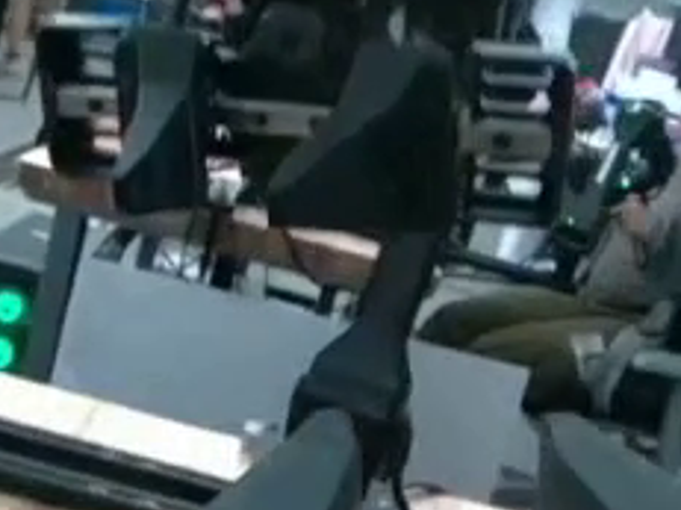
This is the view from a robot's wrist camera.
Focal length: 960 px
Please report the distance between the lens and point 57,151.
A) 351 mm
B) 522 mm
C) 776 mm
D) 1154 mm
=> A
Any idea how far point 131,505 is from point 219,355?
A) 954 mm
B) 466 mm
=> A
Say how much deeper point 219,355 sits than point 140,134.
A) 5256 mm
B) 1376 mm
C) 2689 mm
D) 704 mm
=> B
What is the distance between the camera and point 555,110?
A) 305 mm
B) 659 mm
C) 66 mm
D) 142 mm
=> A
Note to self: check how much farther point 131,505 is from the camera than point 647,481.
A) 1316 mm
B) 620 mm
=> B
